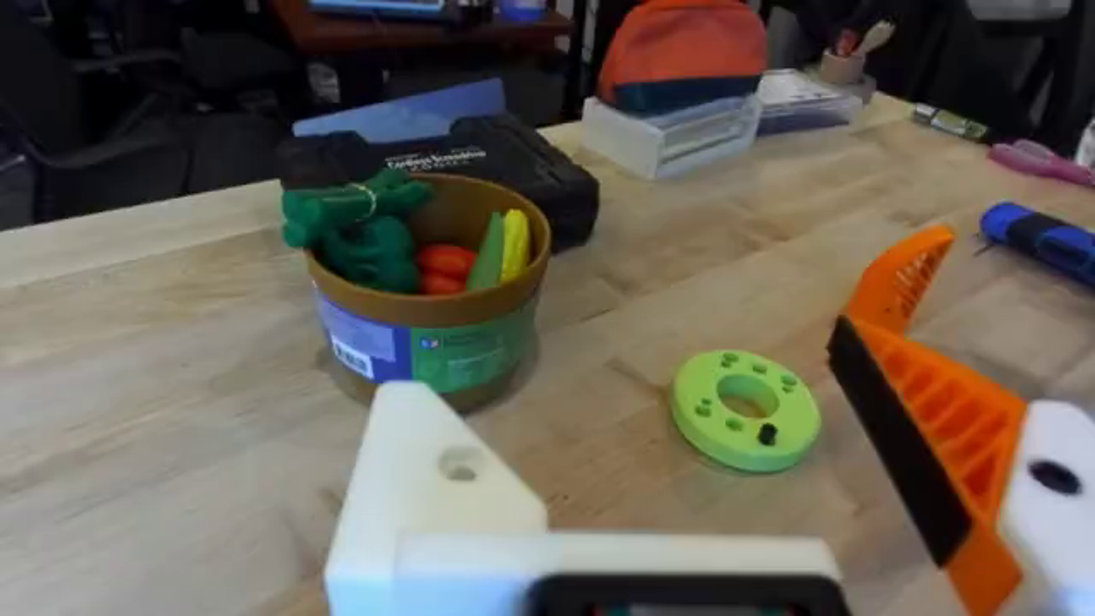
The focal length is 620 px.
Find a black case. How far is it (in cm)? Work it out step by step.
Pixel: (491, 151)
Opposite edges: (323, 135), (598, 198)
Apparent size = sqrt((598 - 323)^2 + (198 - 135)^2) = 282 px
Actual size ≈ 24.2 cm
Distance from the camera = focal length * actual size / apparent size = 620 * 24.2 / 282 = 53.2 cm
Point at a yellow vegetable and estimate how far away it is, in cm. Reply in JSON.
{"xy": [515, 223], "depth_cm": 38.1}
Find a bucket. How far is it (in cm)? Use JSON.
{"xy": [447, 341], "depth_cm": 32.7}
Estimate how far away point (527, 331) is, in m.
0.37
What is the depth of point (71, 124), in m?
1.32
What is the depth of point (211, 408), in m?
0.37
